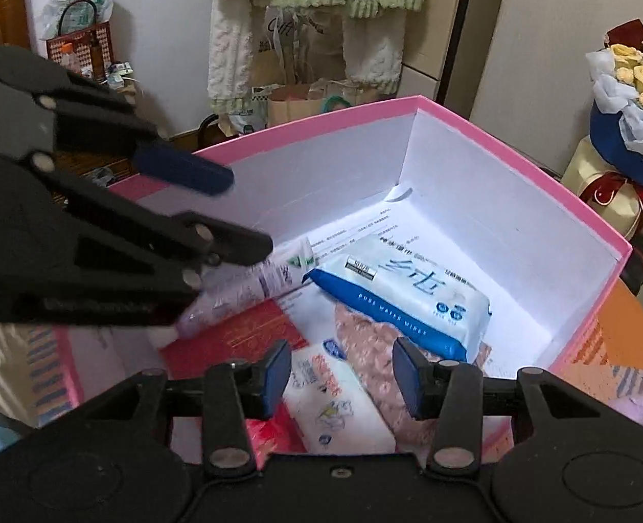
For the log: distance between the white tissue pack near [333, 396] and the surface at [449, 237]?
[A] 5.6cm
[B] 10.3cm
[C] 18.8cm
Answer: [C] 18.8cm
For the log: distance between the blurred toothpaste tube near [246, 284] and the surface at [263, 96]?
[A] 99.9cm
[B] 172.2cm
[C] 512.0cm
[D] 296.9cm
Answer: [A] 99.9cm
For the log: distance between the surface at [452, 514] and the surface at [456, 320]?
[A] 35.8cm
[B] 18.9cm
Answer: [B] 18.9cm
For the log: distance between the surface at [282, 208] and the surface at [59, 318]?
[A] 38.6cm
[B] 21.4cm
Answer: [B] 21.4cm
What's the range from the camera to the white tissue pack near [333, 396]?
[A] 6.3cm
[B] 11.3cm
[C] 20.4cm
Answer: [C] 20.4cm
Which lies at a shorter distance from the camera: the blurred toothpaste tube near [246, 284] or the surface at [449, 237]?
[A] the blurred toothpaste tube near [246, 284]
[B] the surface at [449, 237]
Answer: [A] the blurred toothpaste tube near [246, 284]
